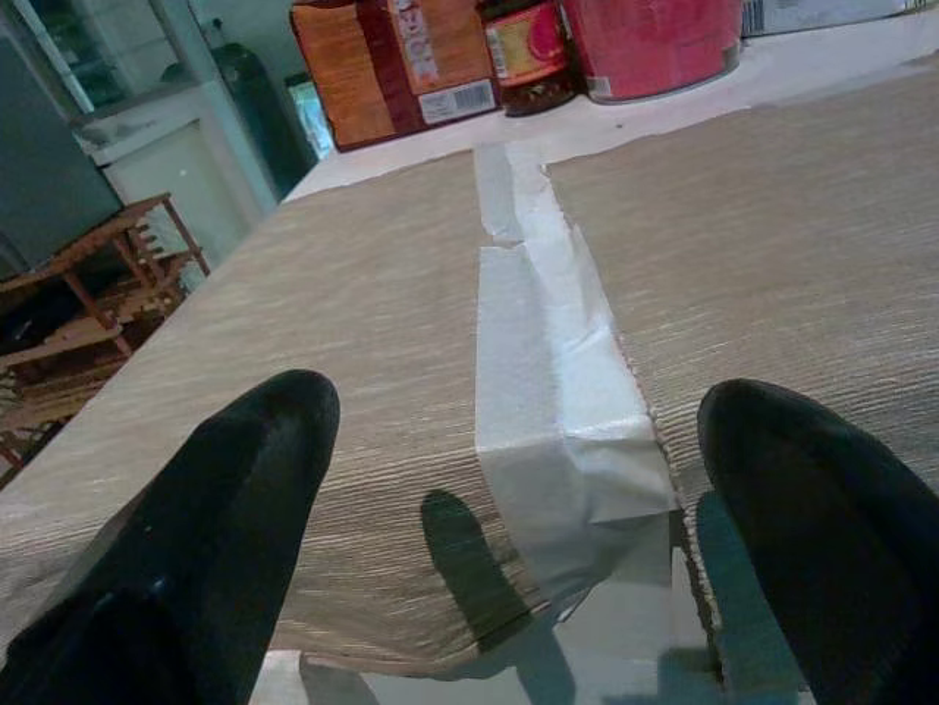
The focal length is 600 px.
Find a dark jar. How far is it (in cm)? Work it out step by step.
Pixel: (525, 43)
Edge pixels: (494, 60), (563, 42)
Span in pixels = √((563 − 494)² + (60 − 42)²) = 71 px
Actual span ≈ 5.4 cm
Depth = focal length × actual span ÷ span in pixels = 600 × 5.4 ÷ 71 = 45.6 cm
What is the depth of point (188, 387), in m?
0.231
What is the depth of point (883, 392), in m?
0.130
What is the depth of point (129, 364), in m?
0.270
